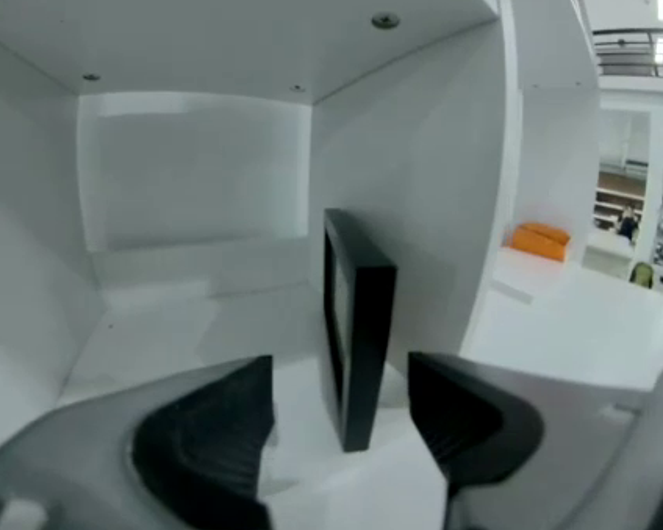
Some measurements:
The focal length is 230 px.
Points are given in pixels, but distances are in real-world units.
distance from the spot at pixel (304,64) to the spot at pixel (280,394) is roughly 248mm
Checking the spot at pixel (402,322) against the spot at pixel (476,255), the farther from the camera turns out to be the spot at pixel (402,322).
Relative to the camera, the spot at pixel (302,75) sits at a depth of 162mm.
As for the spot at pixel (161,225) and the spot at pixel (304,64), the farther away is the spot at pixel (161,225).
